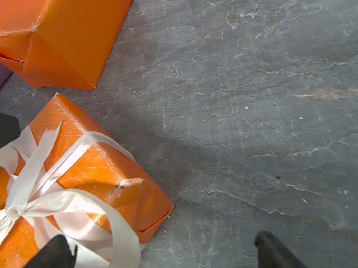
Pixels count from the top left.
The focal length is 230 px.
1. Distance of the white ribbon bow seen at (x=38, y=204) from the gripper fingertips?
Around 10.5 cm
